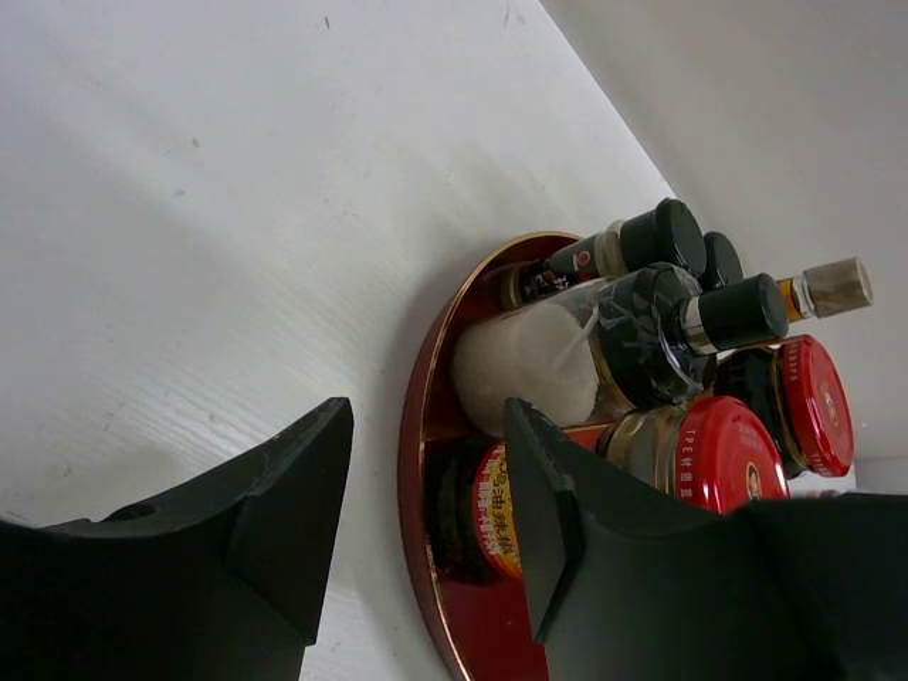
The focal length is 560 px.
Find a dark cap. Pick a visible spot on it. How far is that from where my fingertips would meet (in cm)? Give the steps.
Where the fingertips would meet: at (425, 410), depth ≈ 14.9 cm
Dark cap: at (745, 312), depth ≈ 19.4 cm
Ahead = object depth − fingertip depth = 19.4 − 14.9 = 4.5 cm
Right of the fingertips ≈ 11.1 cm
Down from the fingertips ≈ -2.9 cm
Straight-line distance = √(ahead² + right² + down²) = √(4.5² + 11.1² + (-2.9)²) = 12.3 cm
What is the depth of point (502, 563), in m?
0.21
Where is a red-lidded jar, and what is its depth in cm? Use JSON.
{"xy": [789, 383], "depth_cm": 23.9}
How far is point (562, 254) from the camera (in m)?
0.29
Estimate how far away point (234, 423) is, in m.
0.20
